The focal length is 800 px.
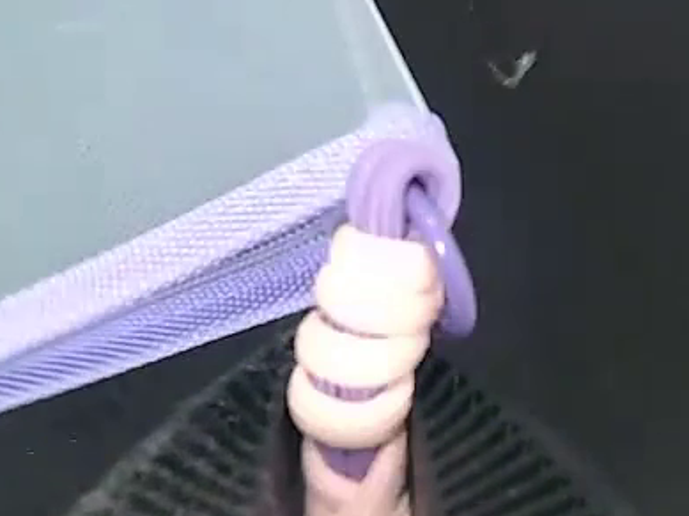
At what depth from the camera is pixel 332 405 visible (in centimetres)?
10.8

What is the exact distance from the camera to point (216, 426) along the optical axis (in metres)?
0.107

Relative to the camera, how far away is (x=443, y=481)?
0.097 meters

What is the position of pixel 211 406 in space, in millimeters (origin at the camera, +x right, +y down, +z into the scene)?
(-18, 20, 111)

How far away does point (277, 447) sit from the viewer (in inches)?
4.14

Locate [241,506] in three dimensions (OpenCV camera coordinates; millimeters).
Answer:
(-12, 29, 95)

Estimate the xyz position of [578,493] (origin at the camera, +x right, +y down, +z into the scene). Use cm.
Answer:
(2.7, 2.8, 9.2)

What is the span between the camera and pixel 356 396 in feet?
0.353

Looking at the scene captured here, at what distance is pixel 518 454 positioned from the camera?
0.325 ft

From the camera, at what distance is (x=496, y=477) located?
0.314 feet

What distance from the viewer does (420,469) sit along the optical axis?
100mm

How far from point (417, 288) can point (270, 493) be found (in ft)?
0.106

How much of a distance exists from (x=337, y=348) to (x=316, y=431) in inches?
0.46

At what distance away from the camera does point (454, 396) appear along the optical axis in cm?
11.0
